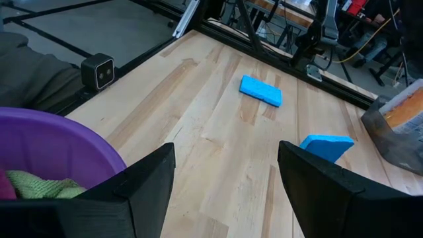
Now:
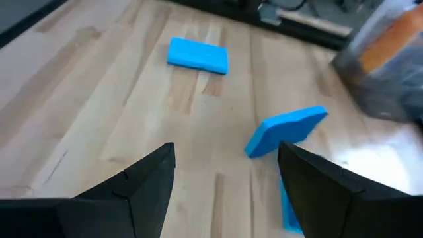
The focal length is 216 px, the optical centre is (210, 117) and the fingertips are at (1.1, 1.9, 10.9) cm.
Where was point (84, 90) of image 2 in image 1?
[189, 95]
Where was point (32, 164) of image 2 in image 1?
[165, 128]
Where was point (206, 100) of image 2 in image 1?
[265, 120]
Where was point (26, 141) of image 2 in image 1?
[161, 115]
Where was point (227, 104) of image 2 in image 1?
[279, 126]
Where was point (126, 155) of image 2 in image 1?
[215, 139]
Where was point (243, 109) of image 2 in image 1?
[290, 132]
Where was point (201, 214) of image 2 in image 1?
[261, 185]
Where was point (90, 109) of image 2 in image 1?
[194, 107]
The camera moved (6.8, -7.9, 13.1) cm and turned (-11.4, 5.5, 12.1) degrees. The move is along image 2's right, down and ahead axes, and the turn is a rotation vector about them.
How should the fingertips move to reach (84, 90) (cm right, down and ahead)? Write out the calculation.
In image 1: (189, 95)
Lens distortion: small
Corrected for the turn = (189, 95) rotated by (11.4, -5.5, -12.1) degrees = (158, 57)
Disparity in x = 158 - 84 = 74 px
Pixels from centre = 158 - 210 = -52 px
Depth = (focal length · move right - pixels from centre · move ahead) / disparity = (216 · 6.8 - (-52) · 13.1) / 74 = (1468.8 - (-681.2)) / 74 = 2150 / 74 = 29.1 cm
Right of the camera ≈ -17.2 cm
Down from the camera ≈ -3.7 cm
From the fingertips = (right, down, depth) - fingertips = (-17.2, -3.7, 29.1) - (1.1, 1.9, 10.9) = (-18.3, -5.6, 18.2) cm
Would closing now pinch that exact spot? no
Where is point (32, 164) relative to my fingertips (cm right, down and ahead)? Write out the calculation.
In image 1: (165, 128)
Lens distortion: small
Corrected for the turn = (165, 128) rotated by (11.4, -5.5, -12.1) degrees = (141, 97)
Disparity in x = 141 - 32 = 109 px
Pixels from centre = 141 - 210 = -69 px
Depth = (focal length · move right - pixels from centre · move ahead) / disparity = (216 · 6.8 - (-69) · 13.1) / 109 = (1468.8 - (-903.9)) / 109 = 2372.7 / 109 = 21.8 cm
Right of the camera ≈ -18.2 cm
Down from the camera ≈ 4.7 cm
From the fingertips = (right, down, depth) - fingertips = (-18.2, 4.7, 21.8) - (1.1, 1.9, 10.9) = (-19.3, 2.8, 10.9) cm
Would closing now pinch that exact spot? no
